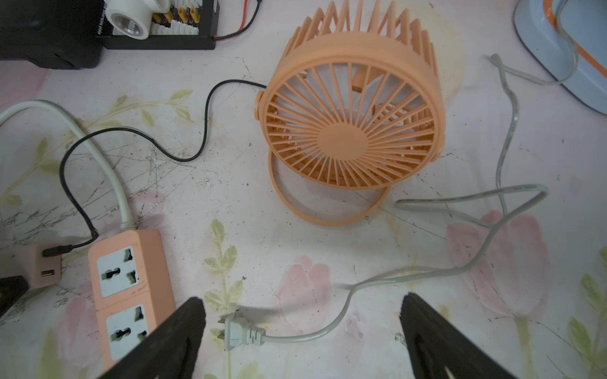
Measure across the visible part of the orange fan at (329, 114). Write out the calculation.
Actual size ≈ 11.8 cm
Opposite edges: (263, 131), (440, 87)
Size in pixels = √((440 − 263)² + (131 − 87)²) = 182 px
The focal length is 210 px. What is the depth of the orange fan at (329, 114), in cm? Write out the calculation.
Distance from the camera = focal length × actual size / size in pixels = 210 × 11.8 / 182 = 13.6 cm
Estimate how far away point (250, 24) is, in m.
0.28
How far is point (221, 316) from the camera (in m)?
0.21
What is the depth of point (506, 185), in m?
0.24
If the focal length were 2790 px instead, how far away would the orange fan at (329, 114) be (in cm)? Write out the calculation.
Distance from the camera = focal length × actual size / size in pixels = 2790 × 11.8 / 182 = 180.9 cm
